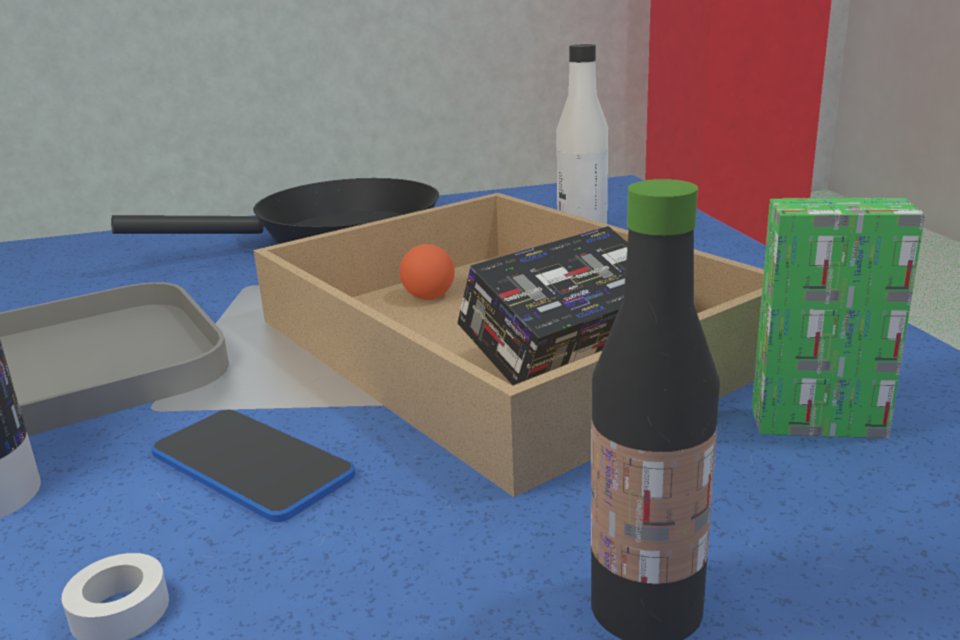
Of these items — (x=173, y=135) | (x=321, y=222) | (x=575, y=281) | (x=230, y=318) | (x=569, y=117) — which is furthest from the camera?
(x=173, y=135)

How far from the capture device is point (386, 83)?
3846 mm

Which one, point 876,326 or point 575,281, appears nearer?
point 876,326

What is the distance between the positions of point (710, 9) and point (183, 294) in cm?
270.1

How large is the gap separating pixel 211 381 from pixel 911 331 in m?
0.622

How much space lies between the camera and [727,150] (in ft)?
10.788

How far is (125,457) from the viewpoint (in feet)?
2.077

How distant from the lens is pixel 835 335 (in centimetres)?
58.5

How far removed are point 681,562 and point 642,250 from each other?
15.8cm

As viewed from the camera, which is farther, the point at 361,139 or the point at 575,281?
the point at 361,139

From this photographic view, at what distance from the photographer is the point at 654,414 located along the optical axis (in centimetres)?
38.7

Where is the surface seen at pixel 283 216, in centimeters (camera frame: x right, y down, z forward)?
(-26.6, -14.0, 116.1)

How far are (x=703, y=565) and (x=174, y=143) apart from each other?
12.200ft

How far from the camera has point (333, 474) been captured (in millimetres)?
584

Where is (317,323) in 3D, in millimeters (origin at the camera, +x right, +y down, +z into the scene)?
(-143, 3, 754)

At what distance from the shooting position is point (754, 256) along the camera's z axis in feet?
3.208

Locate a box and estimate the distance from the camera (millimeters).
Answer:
(545, 303), 678 millimeters

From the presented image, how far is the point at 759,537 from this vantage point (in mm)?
515
